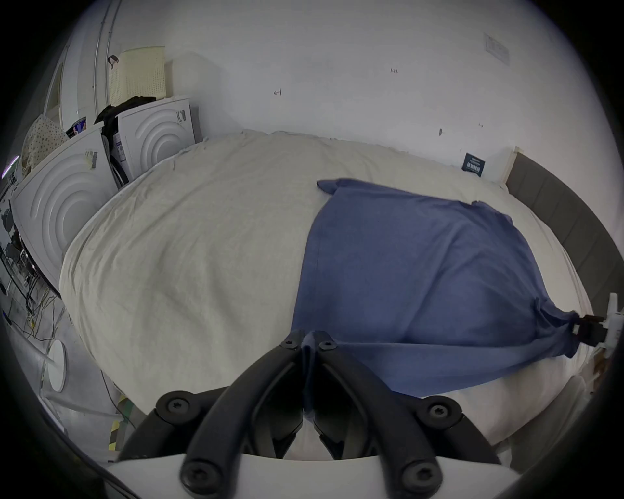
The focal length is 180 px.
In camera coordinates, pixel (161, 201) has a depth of 0.35 m.
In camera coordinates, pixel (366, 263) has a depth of 0.25 m.
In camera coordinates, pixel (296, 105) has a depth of 0.86 m.
